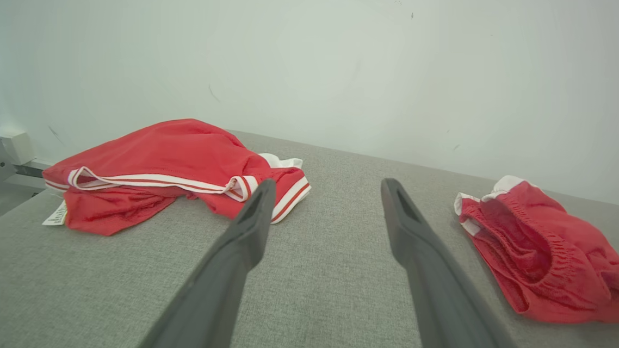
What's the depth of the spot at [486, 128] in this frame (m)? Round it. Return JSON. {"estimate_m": 0.57}
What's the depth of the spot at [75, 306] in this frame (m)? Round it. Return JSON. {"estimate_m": 0.19}
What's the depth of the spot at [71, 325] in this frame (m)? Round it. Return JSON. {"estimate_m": 0.18}
